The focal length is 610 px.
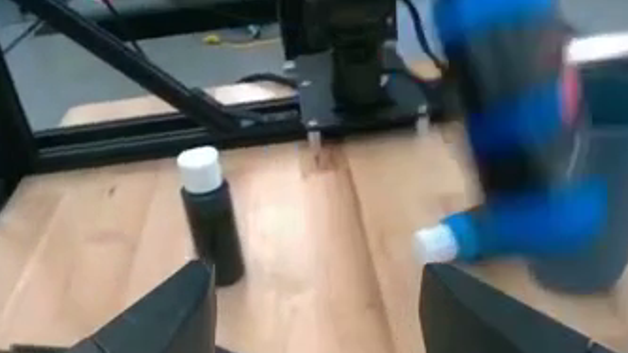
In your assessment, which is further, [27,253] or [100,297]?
[27,253]

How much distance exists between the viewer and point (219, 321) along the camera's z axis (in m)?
0.404

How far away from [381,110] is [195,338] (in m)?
0.545

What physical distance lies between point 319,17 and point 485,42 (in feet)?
1.419

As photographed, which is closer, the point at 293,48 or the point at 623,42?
the point at 623,42

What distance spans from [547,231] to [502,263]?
277 millimetres

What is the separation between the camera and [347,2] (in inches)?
22.33

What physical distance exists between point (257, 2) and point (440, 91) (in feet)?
1.446

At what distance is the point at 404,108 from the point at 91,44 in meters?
0.305

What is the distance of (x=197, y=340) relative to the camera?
8.5 centimetres

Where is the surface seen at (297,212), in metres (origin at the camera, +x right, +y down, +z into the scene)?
(-0.015, 0.031, 0.513)

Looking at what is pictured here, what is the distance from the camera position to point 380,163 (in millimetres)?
569

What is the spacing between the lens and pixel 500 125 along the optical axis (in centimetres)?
16.1

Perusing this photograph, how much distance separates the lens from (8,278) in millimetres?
467

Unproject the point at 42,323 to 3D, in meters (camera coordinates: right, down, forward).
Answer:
(-0.193, 0.105, 0.416)

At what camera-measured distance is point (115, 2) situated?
98.5cm

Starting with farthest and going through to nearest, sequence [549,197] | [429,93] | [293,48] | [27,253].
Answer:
[293,48], [429,93], [27,253], [549,197]

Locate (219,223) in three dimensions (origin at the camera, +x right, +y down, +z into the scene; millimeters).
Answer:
(-64, 32, 409)

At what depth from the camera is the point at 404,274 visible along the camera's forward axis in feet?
1.406

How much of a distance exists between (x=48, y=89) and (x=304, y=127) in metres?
2.788

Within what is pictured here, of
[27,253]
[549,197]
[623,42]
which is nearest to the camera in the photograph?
[549,197]

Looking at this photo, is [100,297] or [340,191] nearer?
[100,297]

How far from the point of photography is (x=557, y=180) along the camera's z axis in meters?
0.159
